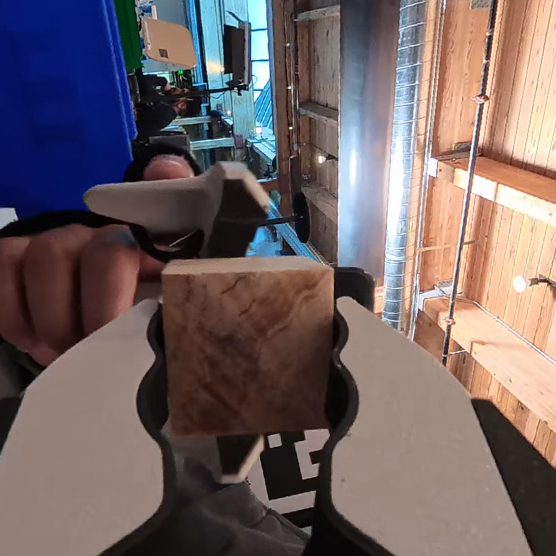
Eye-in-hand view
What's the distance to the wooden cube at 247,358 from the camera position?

11.4 centimetres.

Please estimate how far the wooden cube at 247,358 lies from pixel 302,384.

1.4 centimetres.

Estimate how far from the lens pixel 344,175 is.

471.8 centimetres.

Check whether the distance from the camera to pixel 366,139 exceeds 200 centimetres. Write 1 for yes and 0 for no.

1

